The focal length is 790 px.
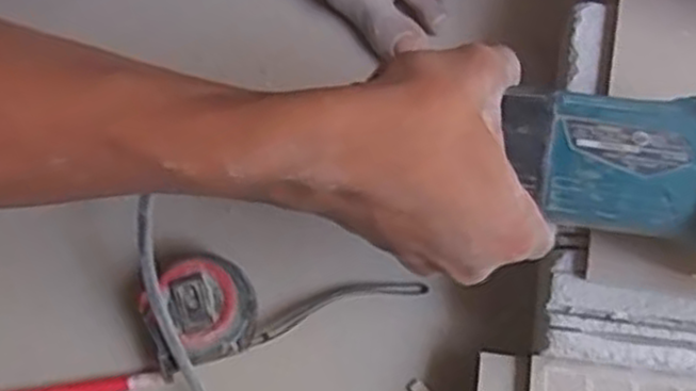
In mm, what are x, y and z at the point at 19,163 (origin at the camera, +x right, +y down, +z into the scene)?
(-118, -12, 298)

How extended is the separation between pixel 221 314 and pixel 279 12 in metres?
0.215

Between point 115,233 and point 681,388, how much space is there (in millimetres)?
348

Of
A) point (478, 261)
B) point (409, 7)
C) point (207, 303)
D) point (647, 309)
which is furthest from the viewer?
point (409, 7)

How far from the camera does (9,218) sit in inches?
20.13

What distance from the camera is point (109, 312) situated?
19.70 inches

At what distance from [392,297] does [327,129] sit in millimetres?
204

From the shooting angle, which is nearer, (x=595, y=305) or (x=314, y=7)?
(x=595, y=305)

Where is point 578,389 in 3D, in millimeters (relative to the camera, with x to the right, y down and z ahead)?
(123, 103, 413)

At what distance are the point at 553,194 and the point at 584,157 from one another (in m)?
0.022

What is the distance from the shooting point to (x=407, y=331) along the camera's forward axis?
18.75 inches

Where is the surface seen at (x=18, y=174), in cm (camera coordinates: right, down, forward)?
(-12.0, -0.8, 30.2)

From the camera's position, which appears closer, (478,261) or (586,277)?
(478,261)

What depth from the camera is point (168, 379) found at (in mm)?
474

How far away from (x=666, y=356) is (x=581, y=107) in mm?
140

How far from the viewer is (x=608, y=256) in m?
0.395

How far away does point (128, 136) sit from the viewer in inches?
11.60

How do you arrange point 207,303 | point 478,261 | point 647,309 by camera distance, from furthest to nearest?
point 207,303
point 647,309
point 478,261

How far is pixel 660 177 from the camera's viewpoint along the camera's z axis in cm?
32.7

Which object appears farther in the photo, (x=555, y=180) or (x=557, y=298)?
(x=557, y=298)

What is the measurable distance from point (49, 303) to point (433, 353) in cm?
23.6

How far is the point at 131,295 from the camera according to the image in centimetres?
50.3

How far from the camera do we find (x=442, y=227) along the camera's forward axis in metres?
0.322
